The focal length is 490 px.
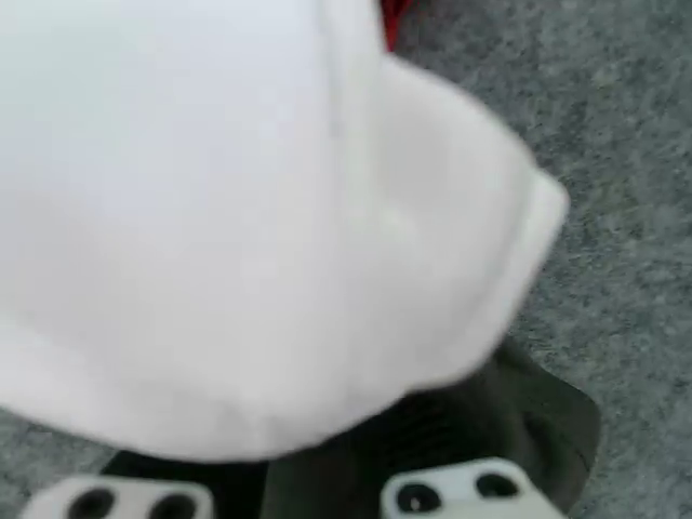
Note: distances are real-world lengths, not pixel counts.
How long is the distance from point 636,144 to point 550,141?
2.2 cm

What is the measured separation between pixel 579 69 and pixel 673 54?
0.023 meters

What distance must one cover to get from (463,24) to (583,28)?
28mm

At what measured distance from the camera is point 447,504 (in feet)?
0.239

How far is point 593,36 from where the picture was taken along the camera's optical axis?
0.116 meters

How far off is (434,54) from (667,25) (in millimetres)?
56

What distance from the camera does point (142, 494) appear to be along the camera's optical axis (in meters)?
0.072

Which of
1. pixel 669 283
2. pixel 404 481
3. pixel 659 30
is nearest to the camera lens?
pixel 404 481

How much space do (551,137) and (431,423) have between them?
0.259 feet

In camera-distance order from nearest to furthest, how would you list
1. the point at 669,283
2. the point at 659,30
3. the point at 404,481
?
the point at 404,481 → the point at 659,30 → the point at 669,283

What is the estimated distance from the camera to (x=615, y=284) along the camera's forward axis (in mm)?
143

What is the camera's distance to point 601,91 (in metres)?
0.121

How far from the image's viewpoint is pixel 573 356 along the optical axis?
15.2 centimetres

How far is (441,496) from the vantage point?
0.073m

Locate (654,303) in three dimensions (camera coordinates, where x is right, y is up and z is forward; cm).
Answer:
(9.4, -1.4, 14.5)

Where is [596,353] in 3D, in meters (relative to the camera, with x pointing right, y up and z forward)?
(0.080, -0.030, 0.152)

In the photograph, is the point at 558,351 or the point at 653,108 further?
the point at 558,351

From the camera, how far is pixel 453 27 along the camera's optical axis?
11.5 centimetres

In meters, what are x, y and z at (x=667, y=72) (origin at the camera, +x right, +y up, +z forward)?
(0.081, 0.044, 0.120)

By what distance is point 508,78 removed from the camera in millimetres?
119

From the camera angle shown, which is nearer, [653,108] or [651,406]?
[653,108]

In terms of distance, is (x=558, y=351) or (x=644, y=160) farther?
(x=558, y=351)

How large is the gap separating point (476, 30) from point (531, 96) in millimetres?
21
